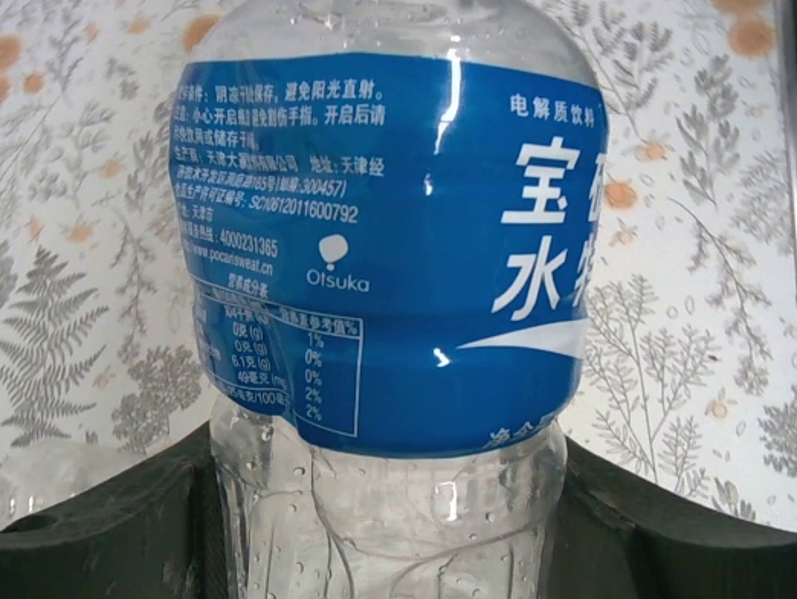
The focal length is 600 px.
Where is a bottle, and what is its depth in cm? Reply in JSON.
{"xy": [390, 133], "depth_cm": 6.2}
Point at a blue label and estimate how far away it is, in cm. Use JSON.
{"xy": [390, 213], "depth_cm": 6.4}
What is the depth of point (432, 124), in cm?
6.2
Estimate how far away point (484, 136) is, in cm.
6.3
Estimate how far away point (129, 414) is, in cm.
41.7
